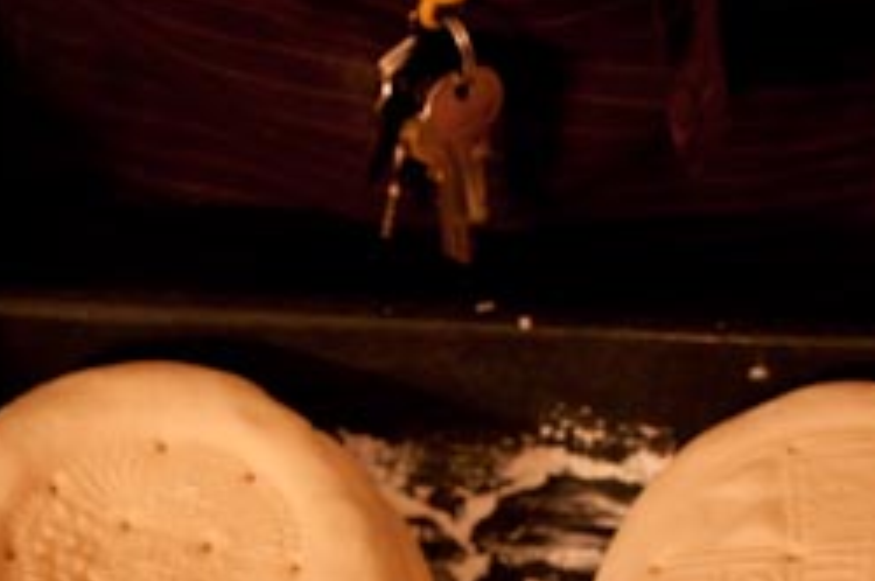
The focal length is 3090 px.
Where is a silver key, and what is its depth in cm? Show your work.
Position in the image: (456, 152)
Endpoints: (456, 260), (467, 64)
Apparent size = √((467 − 456)² + (260 − 64)²) = 196 px
Physical size ≈ 5.2 cm
Distance = focal length × physical size ÷ apparent size = 3090 × 5.2 ÷ 196 = 82.0 cm
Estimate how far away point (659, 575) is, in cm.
86.2
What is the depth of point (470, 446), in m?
0.918
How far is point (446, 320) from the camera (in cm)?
88.5
